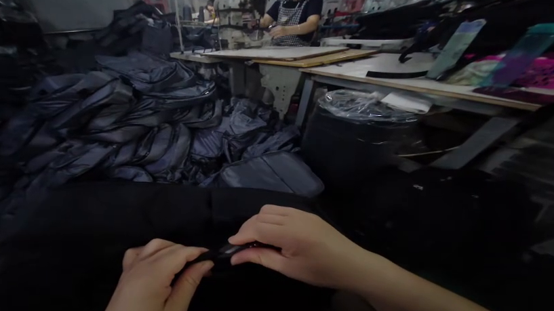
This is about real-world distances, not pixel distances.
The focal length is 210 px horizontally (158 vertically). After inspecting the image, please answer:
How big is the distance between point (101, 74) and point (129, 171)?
0.665 metres

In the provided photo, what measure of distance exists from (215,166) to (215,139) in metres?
0.238

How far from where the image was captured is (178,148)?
112.7 cm

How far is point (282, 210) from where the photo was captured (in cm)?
21.9

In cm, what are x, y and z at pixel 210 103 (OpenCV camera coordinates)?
(-40.3, -41.5, 128.7)

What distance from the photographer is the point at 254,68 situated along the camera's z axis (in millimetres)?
2088

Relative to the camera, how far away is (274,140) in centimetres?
122.3

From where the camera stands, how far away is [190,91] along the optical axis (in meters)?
1.211

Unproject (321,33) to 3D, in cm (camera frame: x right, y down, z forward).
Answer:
(95.4, -379.0, 587.5)

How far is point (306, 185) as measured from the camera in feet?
3.276

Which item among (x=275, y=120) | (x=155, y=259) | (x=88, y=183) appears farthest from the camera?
(x=275, y=120)

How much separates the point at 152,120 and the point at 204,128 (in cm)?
30.7

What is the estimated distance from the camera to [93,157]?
958 millimetres

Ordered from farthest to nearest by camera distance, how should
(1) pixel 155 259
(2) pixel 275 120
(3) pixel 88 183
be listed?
1. (2) pixel 275 120
2. (3) pixel 88 183
3. (1) pixel 155 259

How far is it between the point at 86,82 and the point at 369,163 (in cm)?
144.5

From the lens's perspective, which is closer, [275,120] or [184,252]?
[184,252]

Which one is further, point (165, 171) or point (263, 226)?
point (165, 171)

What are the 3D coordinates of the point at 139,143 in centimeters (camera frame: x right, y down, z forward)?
(-73.9, -9.6, 105.5)

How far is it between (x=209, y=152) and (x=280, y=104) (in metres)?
0.608

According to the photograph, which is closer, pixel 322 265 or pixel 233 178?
pixel 322 265

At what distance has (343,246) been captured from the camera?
0.670 ft

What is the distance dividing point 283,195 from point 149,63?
144.1cm

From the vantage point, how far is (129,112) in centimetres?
101.7
